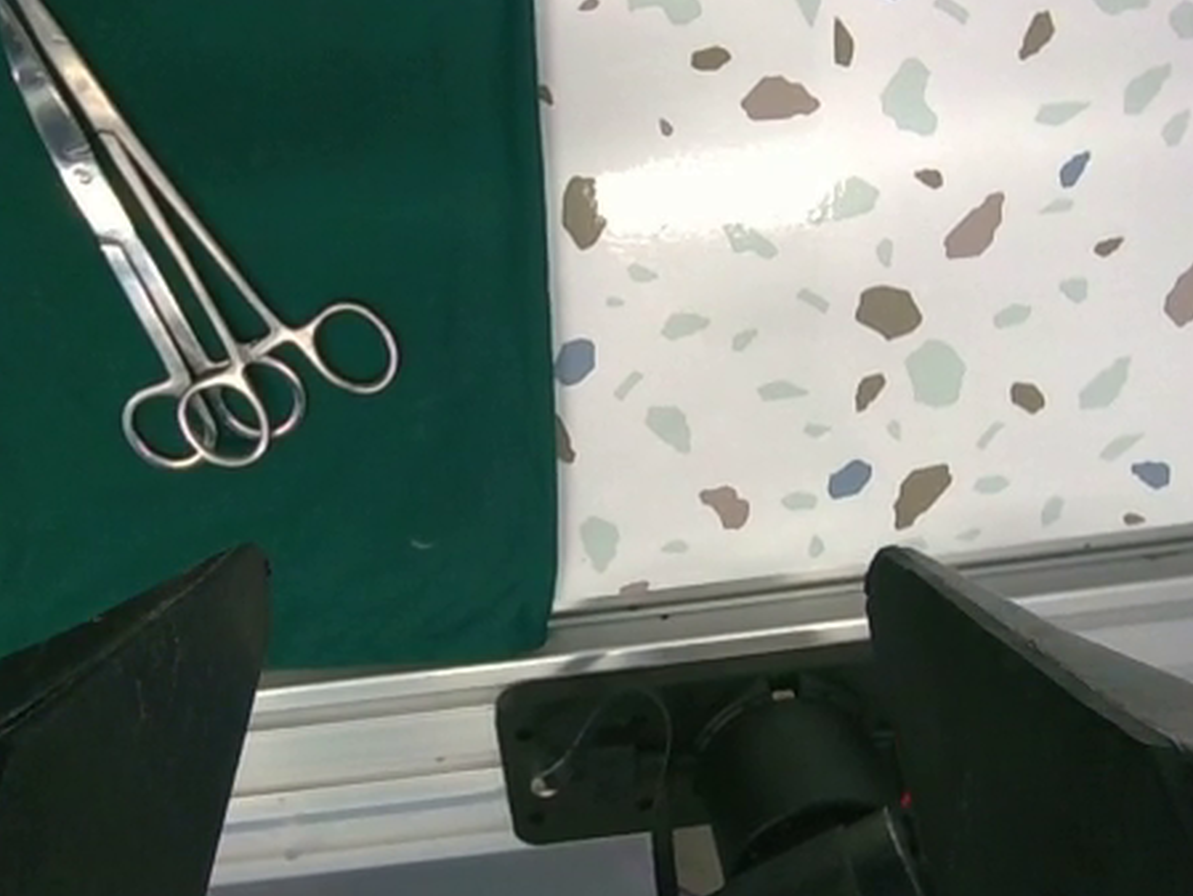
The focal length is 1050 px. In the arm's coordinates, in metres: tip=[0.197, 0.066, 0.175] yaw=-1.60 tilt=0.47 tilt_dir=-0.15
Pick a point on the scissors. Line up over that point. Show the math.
Scissors: pixel (227, 424)
Spot straight below the gripper: (537, 281)
Offset right in the image ≈ -0.094 m
Offset up in the image ≈ -0.042 m
Image right, in the arm's axes = (cos(yaw), sin(yaw)) = (cos(-1.60), sin(-1.60)) = (-0.029, -1.000)
Image up, in the arm's axes = (-sin(yaw), cos(yaw)) = (1.000, -0.029)
Move = offset right × image right + offset up × image up = -0.094 × (-0.029, -1.000) + (-0.042) × (1.000, -0.029) = (-0.039, 0.095) m
Goal = tip + move = (0.197, 0.066) + (-0.039, 0.095) = (0.158, 0.161) m
Distance to move = √((-0.039)² + 0.095²) = 0.103 m
Lined up before the move (within 0.02 m)? 0.103 ≥ 0.02, so no
